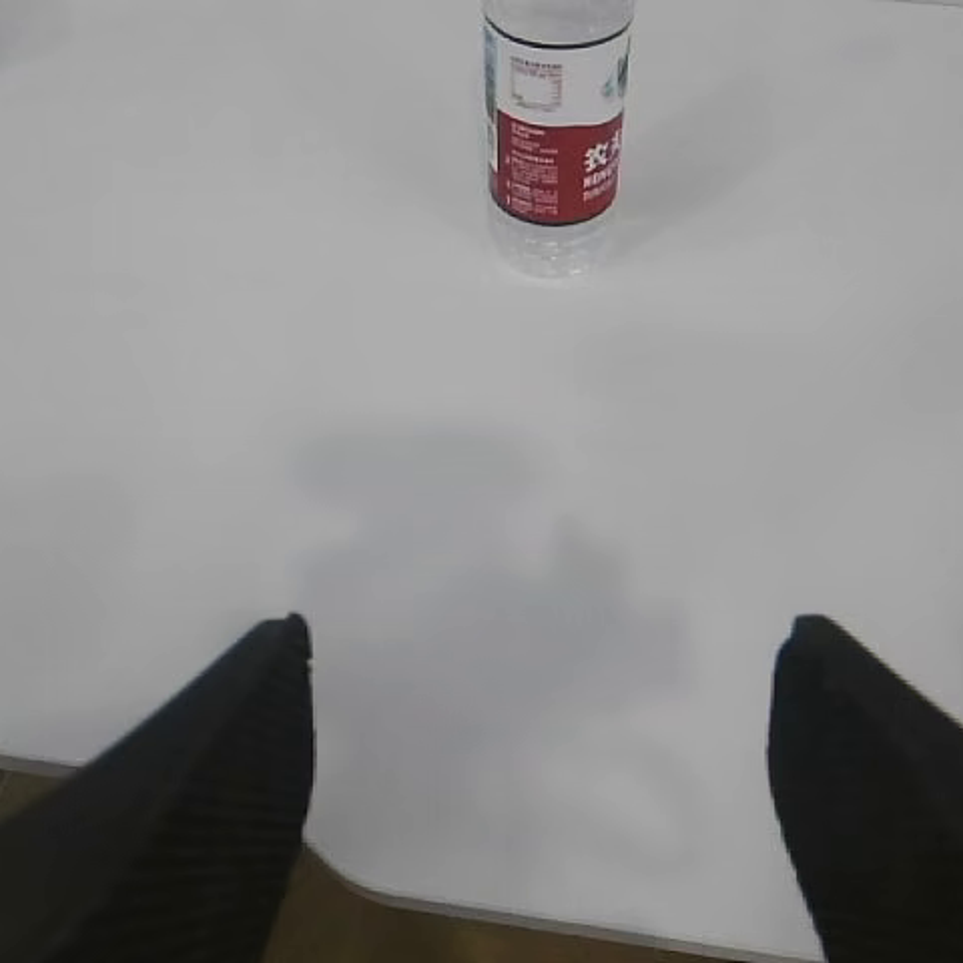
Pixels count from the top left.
What movement along the gripper's own three axes takes its tips to the bottle @ (556, 55)?
Options: right: 1.4 cm, down: 5.2 cm, forward: 32.6 cm | right: 1.4 cm, up: 5.2 cm, forward: 32.6 cm
Answer:
right: 1.4 cm, up: 5.2 cm, forward: 32.6 cm
How far does the arm still need to advance before the fingertips are even with the red-and-white label @ (556, 99)?
Options: 63.5 cm | 17.6 cm | 9.3 cm | 33.5 cm
Answer:
33.5 cm
Sideways and up-down adjustment to point the claw at the red-and-white label @ (556, 99)?
Options: right: 1.4 cm, up: 3.5 cm | right: 1.4 cm, down: 3.5 cm
Answer:
right: 1.4 cm, up: 3.5 cm
